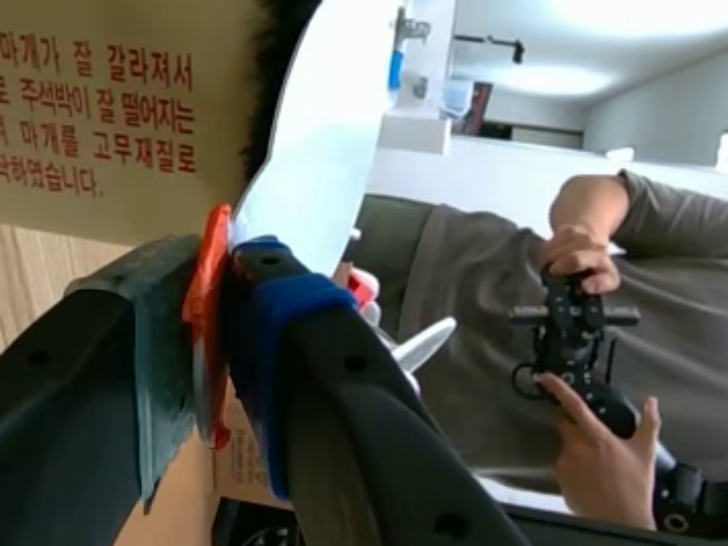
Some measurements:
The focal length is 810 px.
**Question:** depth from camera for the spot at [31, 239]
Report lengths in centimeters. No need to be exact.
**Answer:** 27

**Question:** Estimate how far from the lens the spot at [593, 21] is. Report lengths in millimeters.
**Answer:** 2595

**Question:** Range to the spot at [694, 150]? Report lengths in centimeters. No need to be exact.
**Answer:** 255

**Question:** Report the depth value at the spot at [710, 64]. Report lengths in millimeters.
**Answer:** 2535

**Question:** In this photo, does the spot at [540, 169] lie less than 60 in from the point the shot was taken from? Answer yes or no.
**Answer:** No.

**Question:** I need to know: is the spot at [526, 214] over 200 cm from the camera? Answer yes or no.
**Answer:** Yes.

